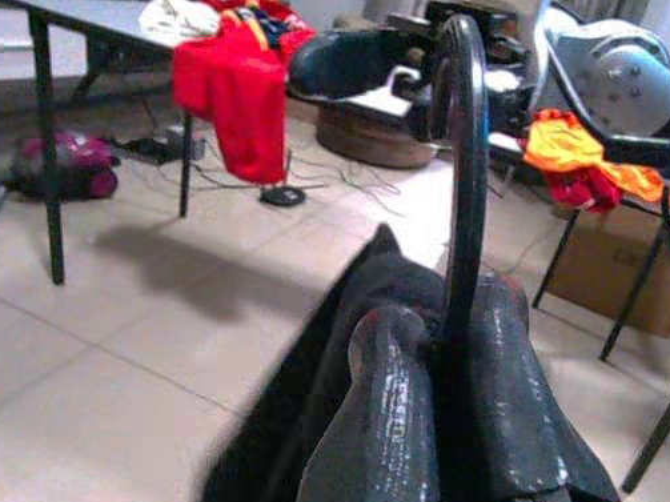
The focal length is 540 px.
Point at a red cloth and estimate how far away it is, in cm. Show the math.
Position in the image: (229, 81)
Endpoints: (173, 72), (284, 95)
Span in the image = sqrt((284 - 173)^2 + (95 - 72)^2) = 113 px
True span ≈ 21.5 cm
Depth = focal length * true span / span in the image = 540 * 21.5 / 113 = 102.7 cm
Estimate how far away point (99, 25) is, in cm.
100.6
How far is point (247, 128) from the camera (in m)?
1.01
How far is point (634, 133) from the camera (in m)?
0.31
